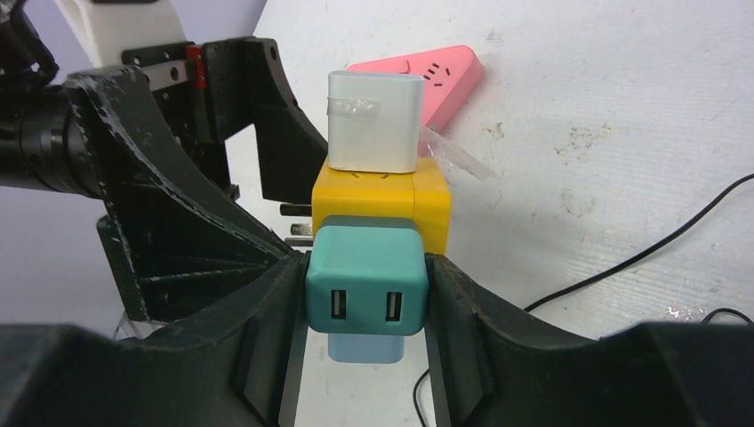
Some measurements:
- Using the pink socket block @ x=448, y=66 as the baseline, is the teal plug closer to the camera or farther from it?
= closer
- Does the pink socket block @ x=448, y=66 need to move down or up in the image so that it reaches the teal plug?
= down
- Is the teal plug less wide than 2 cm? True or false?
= False.
